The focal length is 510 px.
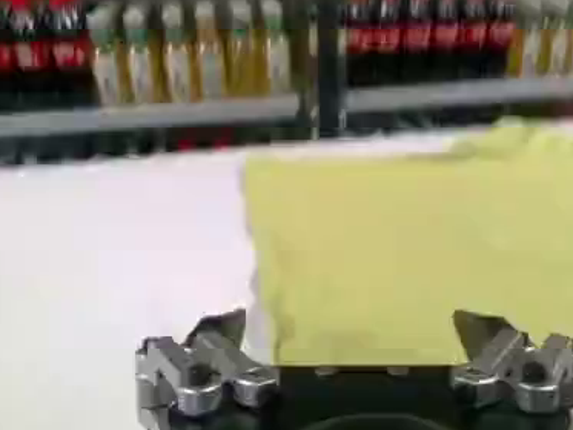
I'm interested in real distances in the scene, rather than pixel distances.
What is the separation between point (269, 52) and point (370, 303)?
34.38 inches

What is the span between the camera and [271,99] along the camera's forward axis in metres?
1.137

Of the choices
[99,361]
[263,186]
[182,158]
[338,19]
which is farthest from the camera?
[338,19]

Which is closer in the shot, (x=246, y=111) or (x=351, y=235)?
(x=351, y=235)

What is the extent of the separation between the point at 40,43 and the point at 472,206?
0.943 m

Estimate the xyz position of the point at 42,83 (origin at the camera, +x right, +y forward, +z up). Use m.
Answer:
(-0.510, 1.085, 0.276)

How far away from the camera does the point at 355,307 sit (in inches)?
13.95

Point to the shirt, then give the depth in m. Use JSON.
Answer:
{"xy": [520, 244], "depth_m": 0.418}

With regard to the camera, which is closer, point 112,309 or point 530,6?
point 112,309

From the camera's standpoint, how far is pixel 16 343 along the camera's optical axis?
338 millimetres

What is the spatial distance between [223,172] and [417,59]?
77.3cm

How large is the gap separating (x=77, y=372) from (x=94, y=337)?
0.031 m

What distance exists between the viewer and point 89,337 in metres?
0.341

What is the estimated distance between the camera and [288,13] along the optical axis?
112.7 centimetres

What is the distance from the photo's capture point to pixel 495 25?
45.55 inches

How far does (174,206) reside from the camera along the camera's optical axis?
0.510 m

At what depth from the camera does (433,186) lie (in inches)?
20.97

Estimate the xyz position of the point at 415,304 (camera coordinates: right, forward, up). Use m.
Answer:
(0.091, 0.354, -0.063)
